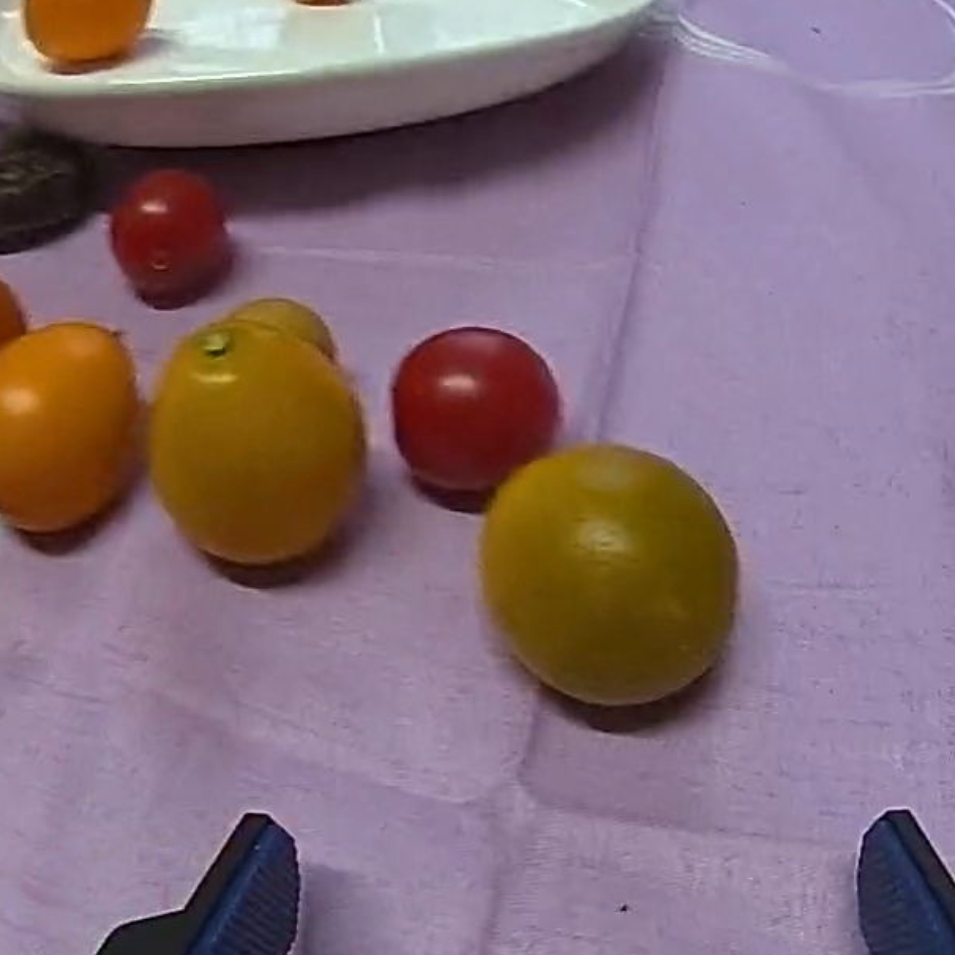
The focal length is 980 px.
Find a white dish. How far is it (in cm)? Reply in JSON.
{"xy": [483, 3], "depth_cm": 31.7}
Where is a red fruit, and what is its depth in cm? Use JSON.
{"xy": [475, 403], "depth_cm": 16.4}
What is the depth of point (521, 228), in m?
0.234
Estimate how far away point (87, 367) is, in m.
0.154
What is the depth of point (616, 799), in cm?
14.2
